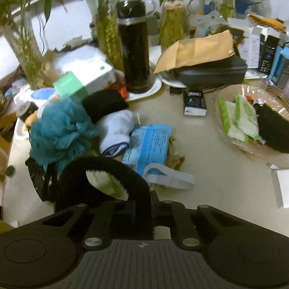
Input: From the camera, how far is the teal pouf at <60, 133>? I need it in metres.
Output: 0.213 metres
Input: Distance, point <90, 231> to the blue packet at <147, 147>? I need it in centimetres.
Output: 21.8 centimetres
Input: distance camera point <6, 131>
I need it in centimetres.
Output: 66.8 centimetres
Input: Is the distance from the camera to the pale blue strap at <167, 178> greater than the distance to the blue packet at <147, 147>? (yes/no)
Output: no
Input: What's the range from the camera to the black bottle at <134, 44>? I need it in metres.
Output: 0.301 metres
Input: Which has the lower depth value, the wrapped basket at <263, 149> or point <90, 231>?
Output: point <90, 231>
